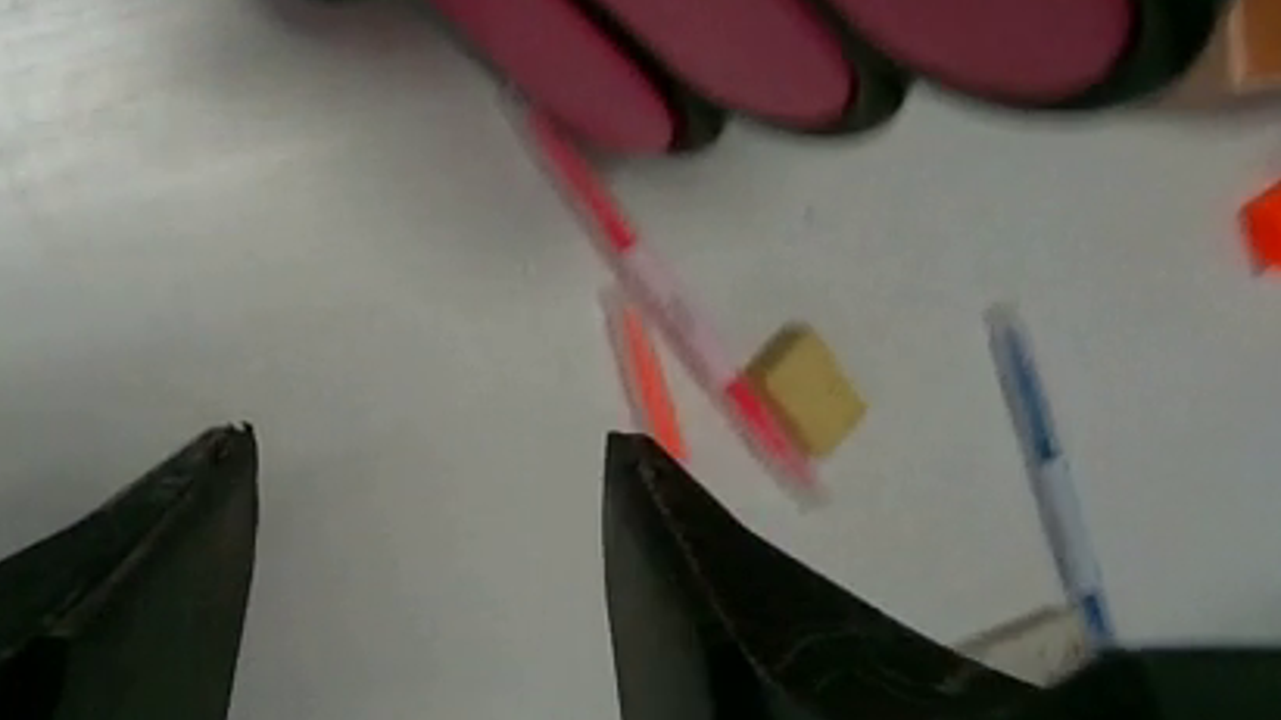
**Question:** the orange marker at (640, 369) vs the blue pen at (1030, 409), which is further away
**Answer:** blue pen

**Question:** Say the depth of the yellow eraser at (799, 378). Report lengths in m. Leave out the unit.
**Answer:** 0.344

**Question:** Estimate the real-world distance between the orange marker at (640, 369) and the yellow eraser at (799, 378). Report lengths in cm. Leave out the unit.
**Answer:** 4.7

